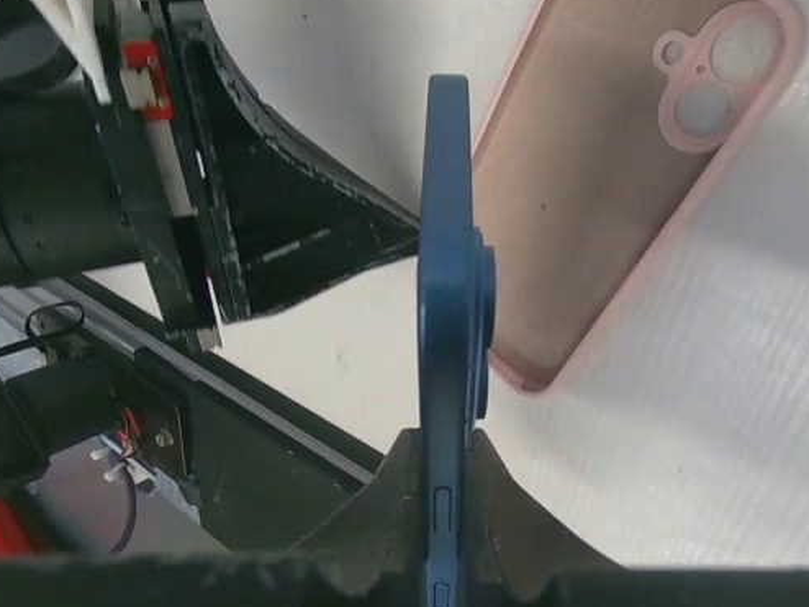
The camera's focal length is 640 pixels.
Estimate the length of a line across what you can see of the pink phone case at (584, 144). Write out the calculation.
Actual size ≈ 7.8 cm
Edges: (503, 85), (686, 218)
Size in pixels = sqrt((686 - 503)^2 + (218 - 85)^2) = 226 px
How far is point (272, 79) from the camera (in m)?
0.28
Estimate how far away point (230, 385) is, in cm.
40.3
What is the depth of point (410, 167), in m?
0.26
